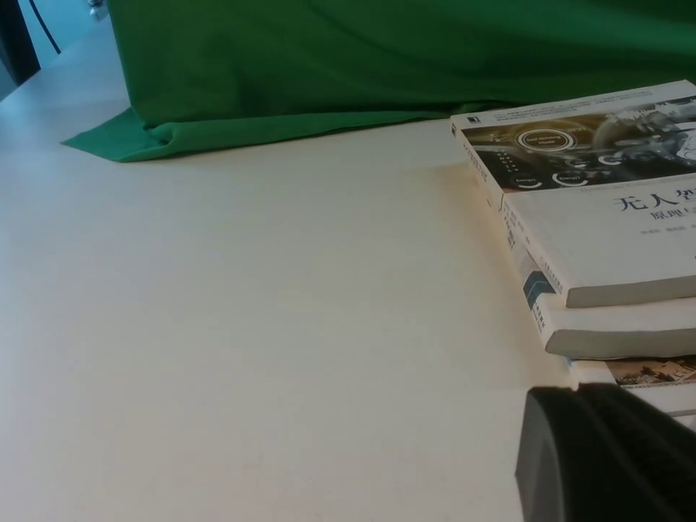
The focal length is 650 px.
Operator: Depth to pixel (278, 240), please. I need it in centimetres. Tell me briefly.
Robot: About 39.5 centimetres.
Operator: is pixel (366, 487) behind pixel (570, 404) depth-wise
Robot: Yep
Operator: How far does pixel (465, 255) lie from the point of view of this shot? I need it in centimetres. Tell me briefly.
Robot: About 36.9 centimetres.
Operator: Would you say pixel (566, 357) lies more than 15 centimetres from where the camera is?
Robot: Yep
Operator: If I drew a straight line from pixel (566, 357) to pixel (570, 404), how long would it be? I need it in centimetres. Tell me briefly.
Robot: Roughly 18.1 centimetres in a straight line.
Operator: How far back from the lens is pixel (219, 486)? I need it in centimetres. Answer in a sentence.
Robot: It's 24.4 centimetres away.
Operator: Pixel (384, 449) — depth? I need it in centimetres. Answer in a sentence.
Robot: I'd estimate 25.5 centimetres.
Operator: Distance between pixel (366, 487) and pixel (219, 486) please
I need it in centimetres. Tell me briefly.
Robot: Estimated: 5.5 centimetres.
